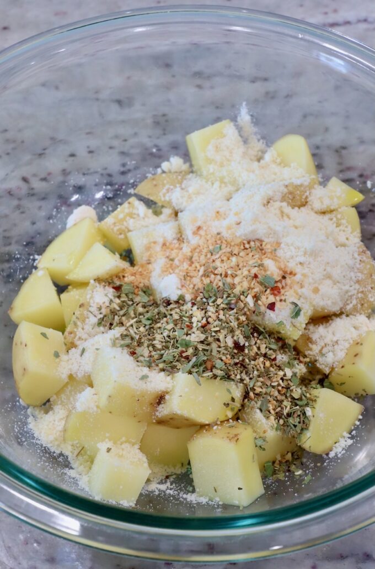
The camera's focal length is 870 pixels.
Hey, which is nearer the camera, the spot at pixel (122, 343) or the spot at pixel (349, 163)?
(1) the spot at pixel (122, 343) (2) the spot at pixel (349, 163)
(1) the spot at pixel (122, 343)

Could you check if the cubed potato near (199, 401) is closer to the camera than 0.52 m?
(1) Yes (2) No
(1) Yes

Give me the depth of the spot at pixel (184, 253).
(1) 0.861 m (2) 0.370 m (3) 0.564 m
(2) 0.370 m

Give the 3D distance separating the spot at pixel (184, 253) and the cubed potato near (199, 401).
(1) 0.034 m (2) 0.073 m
(2) 0.073 m

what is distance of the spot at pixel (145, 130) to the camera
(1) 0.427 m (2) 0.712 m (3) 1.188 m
(1) 0.427 m

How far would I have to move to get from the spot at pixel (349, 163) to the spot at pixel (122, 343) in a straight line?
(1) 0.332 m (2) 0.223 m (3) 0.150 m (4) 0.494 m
(3) 0.150 m

